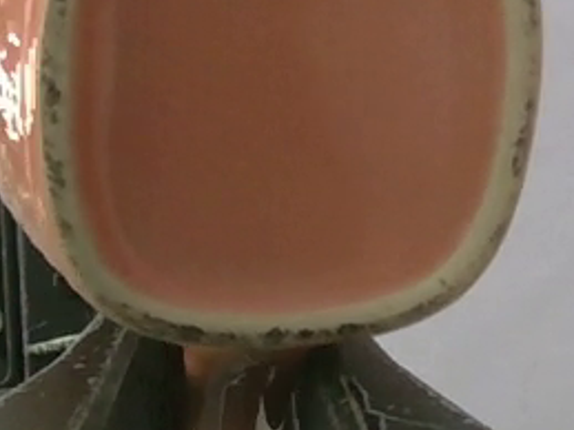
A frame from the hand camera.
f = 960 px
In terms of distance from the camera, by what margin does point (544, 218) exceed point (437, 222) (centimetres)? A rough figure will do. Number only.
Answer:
65
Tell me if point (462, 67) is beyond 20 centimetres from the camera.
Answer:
No.
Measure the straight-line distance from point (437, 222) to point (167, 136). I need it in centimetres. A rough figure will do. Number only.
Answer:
3
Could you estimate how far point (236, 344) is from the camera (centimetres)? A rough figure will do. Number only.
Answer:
10
